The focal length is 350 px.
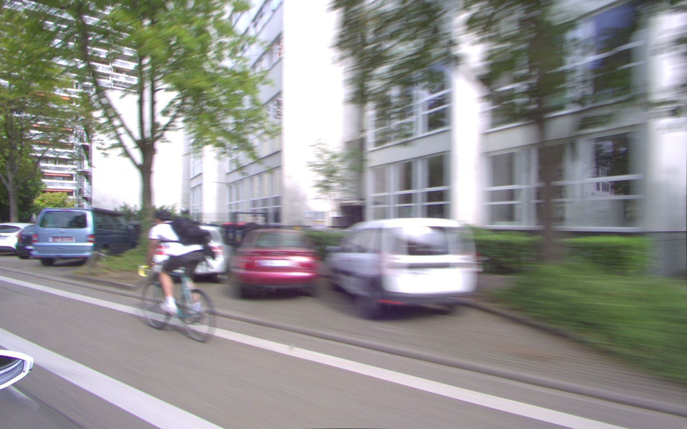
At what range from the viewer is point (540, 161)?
21.2ft

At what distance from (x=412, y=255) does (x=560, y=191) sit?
2.96 m

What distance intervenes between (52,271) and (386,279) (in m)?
10.6

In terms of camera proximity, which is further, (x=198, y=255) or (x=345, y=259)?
(x=345, y=259)

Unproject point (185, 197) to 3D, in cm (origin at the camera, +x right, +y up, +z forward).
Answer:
(-1431, 209, 3183)

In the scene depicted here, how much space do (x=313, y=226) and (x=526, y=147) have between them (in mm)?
8700

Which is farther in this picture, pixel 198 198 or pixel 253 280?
pixel 198 198

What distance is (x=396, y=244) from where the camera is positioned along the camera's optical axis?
17.5 ft

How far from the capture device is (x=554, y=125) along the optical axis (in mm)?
6368

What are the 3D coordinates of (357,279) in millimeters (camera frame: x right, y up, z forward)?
(255, -1028, 6406)

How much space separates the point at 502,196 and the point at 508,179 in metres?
0.82

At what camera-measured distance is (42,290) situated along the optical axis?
779 cm

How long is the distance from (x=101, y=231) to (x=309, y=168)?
946cm

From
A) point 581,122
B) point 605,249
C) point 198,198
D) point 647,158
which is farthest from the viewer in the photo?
point 198,198

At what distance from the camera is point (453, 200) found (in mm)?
13447

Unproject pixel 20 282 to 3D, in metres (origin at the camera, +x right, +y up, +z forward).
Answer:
(-7.92, -1.46, 8.60)

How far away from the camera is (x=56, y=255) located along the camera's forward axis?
11.3 meters

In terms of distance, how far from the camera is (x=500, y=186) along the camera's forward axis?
48.8 ft

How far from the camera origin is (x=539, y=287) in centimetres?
606

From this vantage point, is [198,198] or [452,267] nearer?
[452,267]

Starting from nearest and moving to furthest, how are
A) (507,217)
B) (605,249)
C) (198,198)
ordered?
(605,249) < (507,217) < (198,198)

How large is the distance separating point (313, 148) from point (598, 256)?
43.3 ft

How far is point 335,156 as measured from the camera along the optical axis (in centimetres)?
1581
